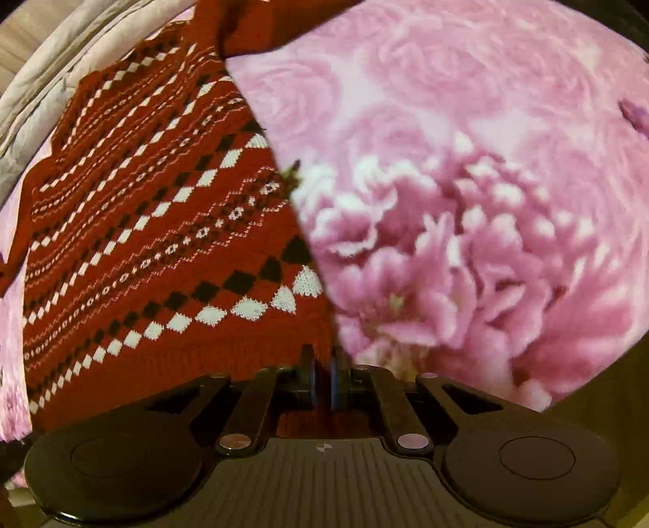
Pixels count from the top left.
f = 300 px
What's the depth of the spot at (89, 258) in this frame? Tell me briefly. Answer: 0.226 m, roughly.
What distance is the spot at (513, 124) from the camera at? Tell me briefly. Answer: 0.162 m or so.
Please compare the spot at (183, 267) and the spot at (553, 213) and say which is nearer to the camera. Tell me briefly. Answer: The spot at (553, 213), it seems.
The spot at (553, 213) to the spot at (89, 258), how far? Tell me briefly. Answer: approx 0.377 m
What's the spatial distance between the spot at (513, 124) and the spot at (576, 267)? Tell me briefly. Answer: About 0.106 m apart.
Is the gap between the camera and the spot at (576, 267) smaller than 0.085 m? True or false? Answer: false
